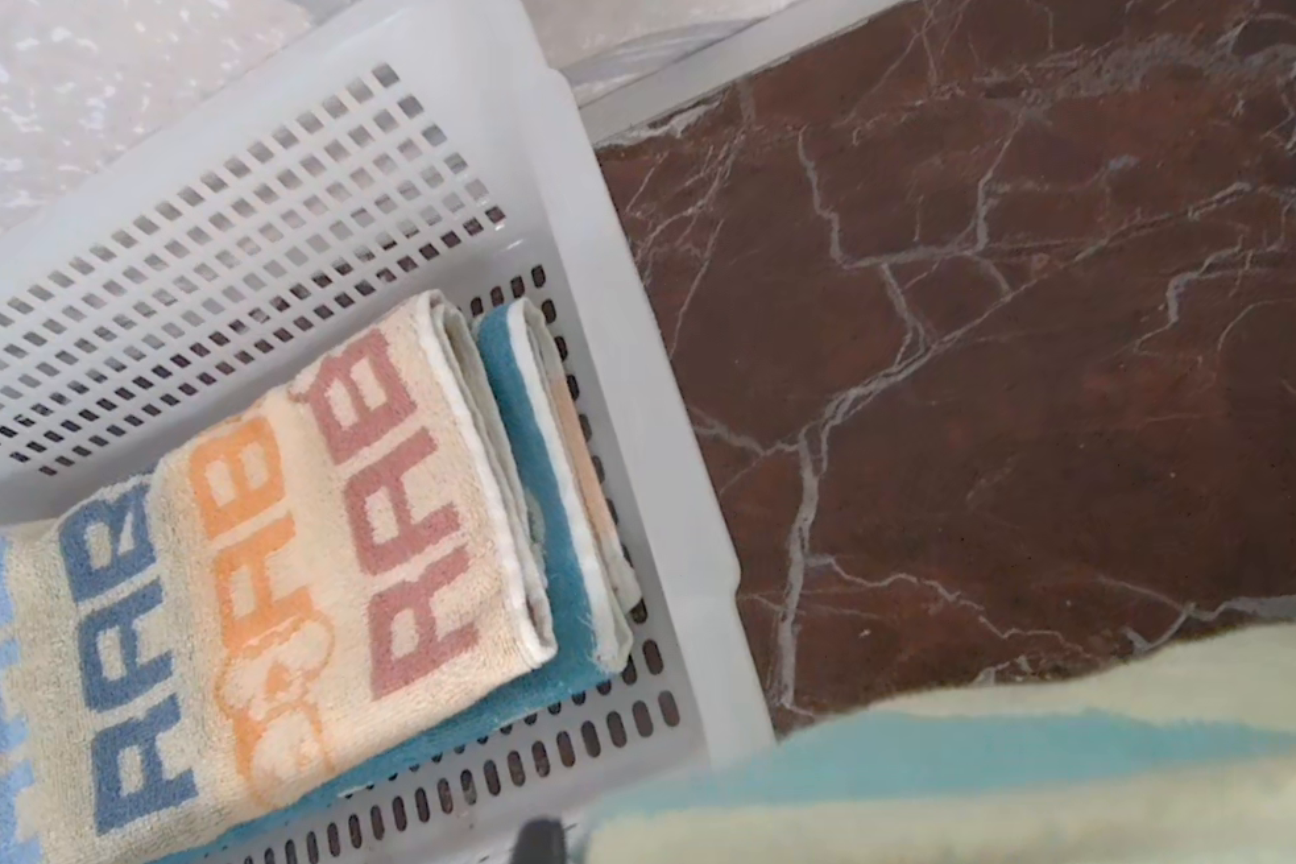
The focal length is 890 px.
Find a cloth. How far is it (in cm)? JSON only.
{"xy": [133, 668], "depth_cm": 33.3}
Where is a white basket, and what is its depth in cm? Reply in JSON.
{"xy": [388, 168], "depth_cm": 32.3}
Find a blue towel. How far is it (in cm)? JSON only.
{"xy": [591, 581], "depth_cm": 28.8}
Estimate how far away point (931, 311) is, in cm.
29.5
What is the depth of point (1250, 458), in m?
0.250
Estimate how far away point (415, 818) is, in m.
0.310
